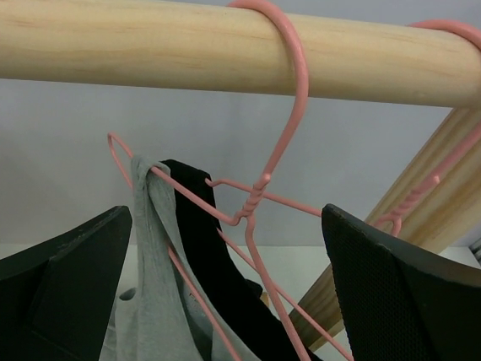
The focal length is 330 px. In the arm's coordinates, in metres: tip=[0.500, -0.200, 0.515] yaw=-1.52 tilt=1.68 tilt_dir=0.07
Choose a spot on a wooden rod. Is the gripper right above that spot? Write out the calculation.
Wooden rod: at (9, 31)
Going straight down, the gripper lands at: (191, 351)
Gap right in the image ≈ -0.072 m
Gap up in the image ≈ -0.001 m
Image right, in the arm's axes = (cos(yaw), sin(yaw)) = (cos(-1.52), sin(-1.52)) = (0.051, -0.999)
Image up, in the arm's axes = (-sin(yaw), cos(yaw)) = (0.999, 0.051)
Move = gap right × image right + gap up × image up = -0.072 × (0.051, -0.999) + (-0.001) × (0.999, 0.051) = (-0.005, 0.072) m
New position = tip + move = (0.500, -0.200) + (-0.005, 0.072) = (0.495, -0.128) m
Distance to move = √((-0.005)² + 0.072²) = 0.072 m
Lined up (within 0.02 m)? 0.072 ≥ 0.02, so no
